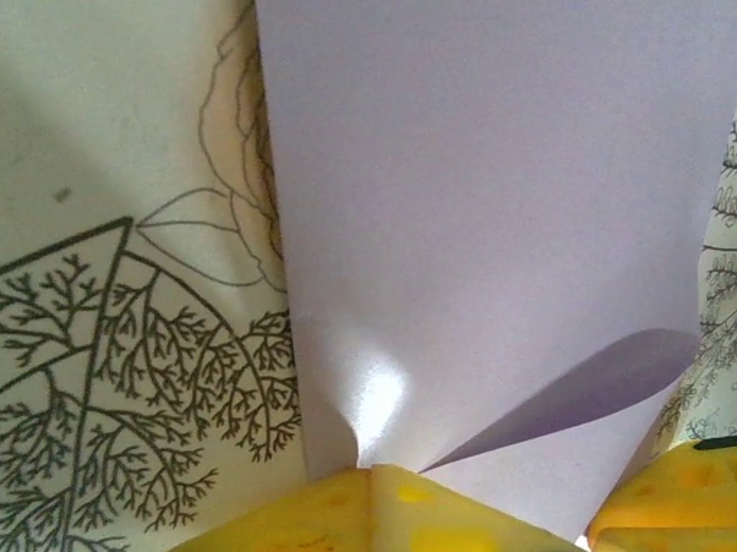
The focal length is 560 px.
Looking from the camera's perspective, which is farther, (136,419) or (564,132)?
(564,132)

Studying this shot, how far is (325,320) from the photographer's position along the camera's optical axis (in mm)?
76

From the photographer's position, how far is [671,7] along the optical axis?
0.296 feet

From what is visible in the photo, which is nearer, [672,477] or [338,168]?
[338,168]

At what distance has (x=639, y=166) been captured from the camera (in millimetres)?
100

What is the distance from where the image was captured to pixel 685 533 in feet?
0.414

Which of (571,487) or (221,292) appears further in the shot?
(571,487)

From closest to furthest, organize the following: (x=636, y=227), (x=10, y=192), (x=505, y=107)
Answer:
(x=10, y=192), (x=505, y=107), (x=636, y=227)

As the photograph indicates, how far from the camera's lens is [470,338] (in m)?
0.093

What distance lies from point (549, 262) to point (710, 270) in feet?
0.192

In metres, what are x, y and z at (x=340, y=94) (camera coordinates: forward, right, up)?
(0.065, -0.003, 0.021)

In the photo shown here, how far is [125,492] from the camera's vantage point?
6.9 centimetres

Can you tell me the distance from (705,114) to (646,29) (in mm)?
27

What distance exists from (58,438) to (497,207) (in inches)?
2.59

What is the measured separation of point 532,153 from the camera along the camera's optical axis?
0.085 m

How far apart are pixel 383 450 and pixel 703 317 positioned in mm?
94

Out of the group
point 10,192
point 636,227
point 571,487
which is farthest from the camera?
point 571,487

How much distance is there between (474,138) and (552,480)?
8.5cm

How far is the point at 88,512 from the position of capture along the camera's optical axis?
68mm

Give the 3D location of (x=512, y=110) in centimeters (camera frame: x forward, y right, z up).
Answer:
(8.0, 2.0, 2.3)

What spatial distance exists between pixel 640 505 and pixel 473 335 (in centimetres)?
8.6

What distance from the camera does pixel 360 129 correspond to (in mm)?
68

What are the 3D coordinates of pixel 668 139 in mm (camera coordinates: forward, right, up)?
(102, 54, 25)
